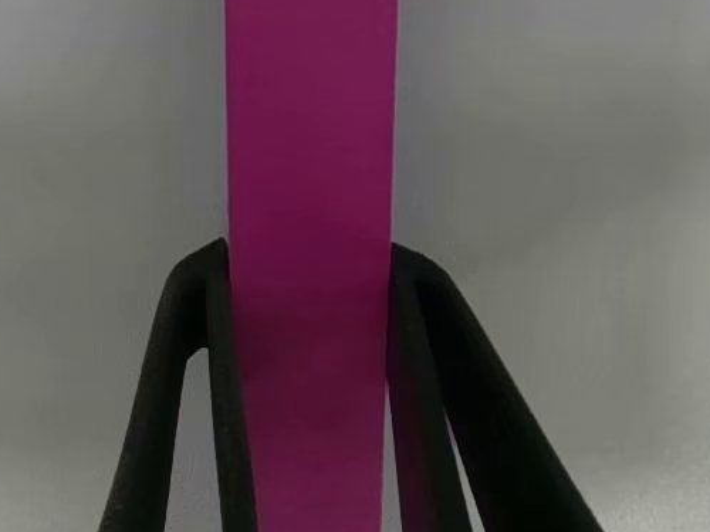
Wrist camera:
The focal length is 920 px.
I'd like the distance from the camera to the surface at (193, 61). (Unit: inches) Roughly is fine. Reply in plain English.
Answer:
It's 5 inches away.
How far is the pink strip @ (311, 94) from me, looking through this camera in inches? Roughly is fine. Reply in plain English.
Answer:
Maybe 4 inches.
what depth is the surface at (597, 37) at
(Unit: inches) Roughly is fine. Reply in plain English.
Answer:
It's about 5 inches away.
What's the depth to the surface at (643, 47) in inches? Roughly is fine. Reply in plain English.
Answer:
5 inches from the camera.
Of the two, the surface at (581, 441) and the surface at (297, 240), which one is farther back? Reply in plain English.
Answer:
The more distant is the surface at (581, 441).
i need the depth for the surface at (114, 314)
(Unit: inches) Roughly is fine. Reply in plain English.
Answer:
5 inches, roughly.
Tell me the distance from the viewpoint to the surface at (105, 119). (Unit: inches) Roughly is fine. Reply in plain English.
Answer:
Approximately 5 inches.
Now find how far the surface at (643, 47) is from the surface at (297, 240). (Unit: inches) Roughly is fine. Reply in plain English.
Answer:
roughly 2 inches
